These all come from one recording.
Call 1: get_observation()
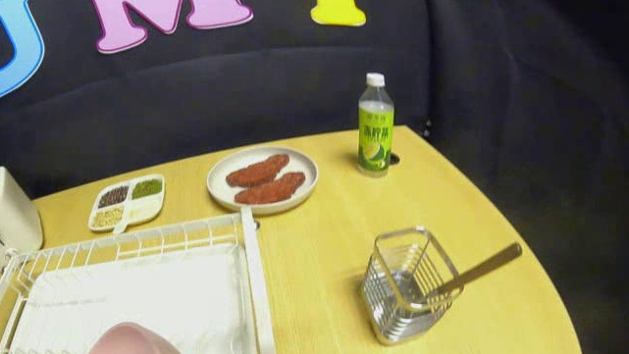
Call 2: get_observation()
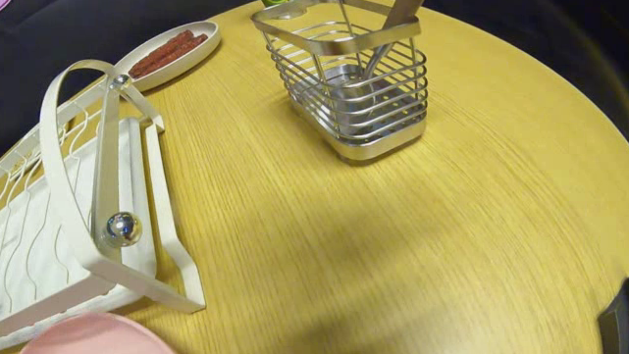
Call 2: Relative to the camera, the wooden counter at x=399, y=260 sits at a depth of 16 cm.
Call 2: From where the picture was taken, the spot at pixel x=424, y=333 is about 13 cm away.
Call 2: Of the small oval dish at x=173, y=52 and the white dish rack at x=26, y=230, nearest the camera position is the white dish rack.
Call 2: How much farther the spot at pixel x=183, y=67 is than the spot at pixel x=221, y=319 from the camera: 22 cm.
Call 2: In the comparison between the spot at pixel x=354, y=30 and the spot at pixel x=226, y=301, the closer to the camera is the spot at pixel x=226, y=301.
